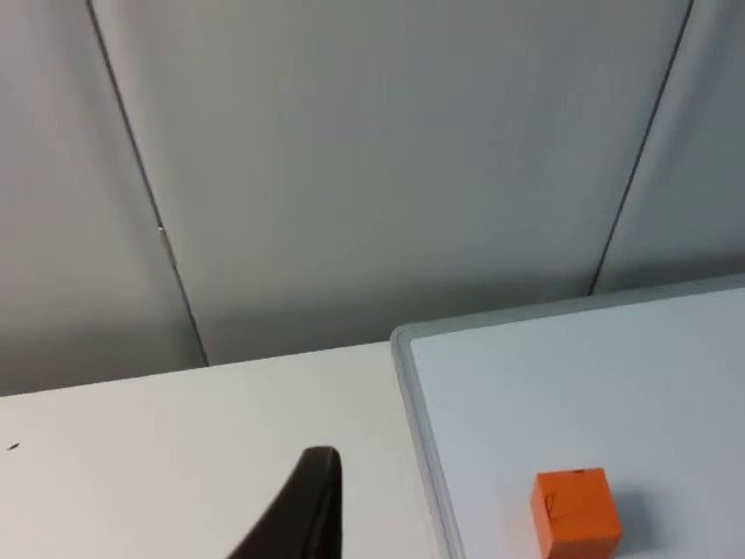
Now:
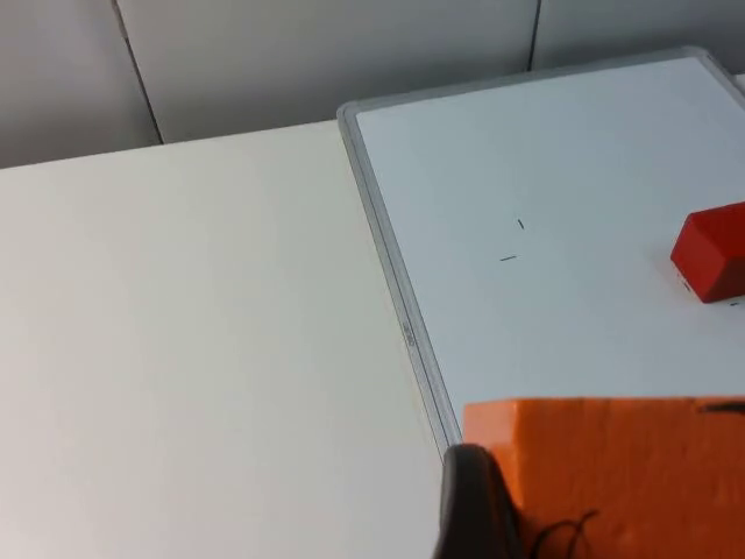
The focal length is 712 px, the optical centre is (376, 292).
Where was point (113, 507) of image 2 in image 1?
out of view
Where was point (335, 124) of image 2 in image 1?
[388, 348]
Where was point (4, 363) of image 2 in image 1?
out of view
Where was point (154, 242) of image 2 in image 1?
[196, 511]
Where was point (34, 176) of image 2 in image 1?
[68, 409]
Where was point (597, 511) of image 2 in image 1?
out of view
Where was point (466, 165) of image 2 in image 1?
[533, 422]
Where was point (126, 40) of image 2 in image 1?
[174, 269]
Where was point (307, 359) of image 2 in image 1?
out of view
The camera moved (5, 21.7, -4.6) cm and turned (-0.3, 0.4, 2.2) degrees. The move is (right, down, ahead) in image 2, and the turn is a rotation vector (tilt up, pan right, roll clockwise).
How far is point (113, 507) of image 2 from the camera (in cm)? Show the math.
Match in image 1: out of view, so can't triangulate
Estimated depth ≈ 45.8 cm
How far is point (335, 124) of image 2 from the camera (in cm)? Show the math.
Match in image 1: (388, 348)
Lens distortion: small
Corrected for the turn = (388, 348) rotated by (0.3, -0.4, -2.2) degrees = (385, 344)
Shift in y = 344 - 124 = 220 px
Pixels from centre = 344 - 292 = 52 px
Depth = (focal length × move down - pixels from centre × move ahead) / shift = (712 × 21.7 - 52 × (-4.6)) / 220 = (15450.4 - (-239.2)) / 220 = 15689.6 / 220 = 71.3 cm
